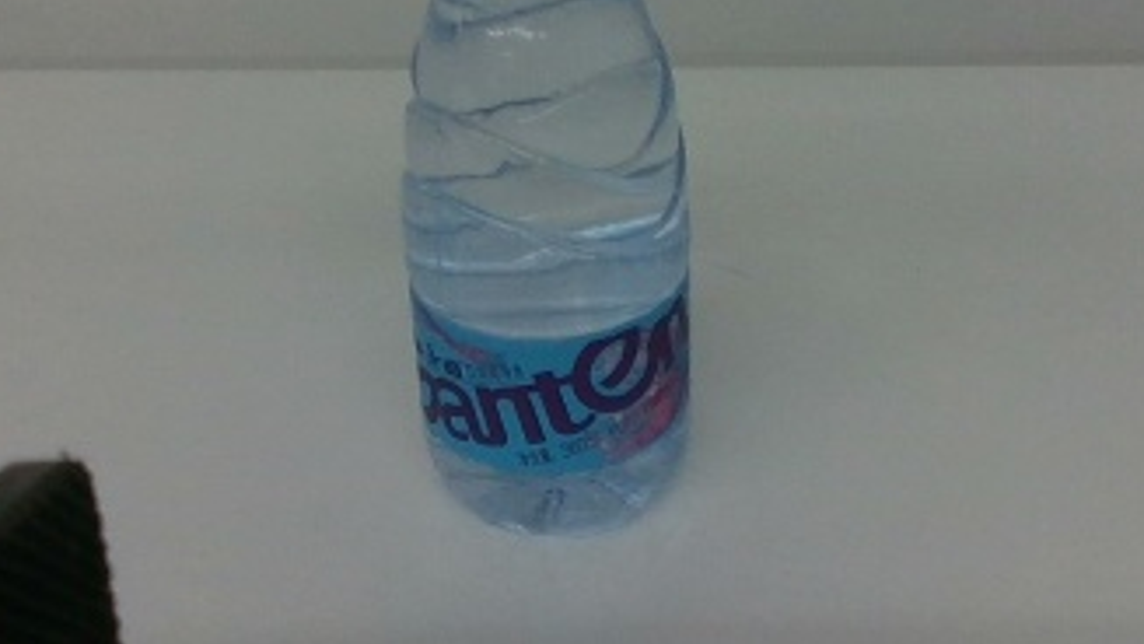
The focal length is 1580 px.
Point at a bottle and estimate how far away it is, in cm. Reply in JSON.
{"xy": [547, 232], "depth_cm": 31.8}
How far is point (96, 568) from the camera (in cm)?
12.0
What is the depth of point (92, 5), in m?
0.624
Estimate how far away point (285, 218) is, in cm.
49.9
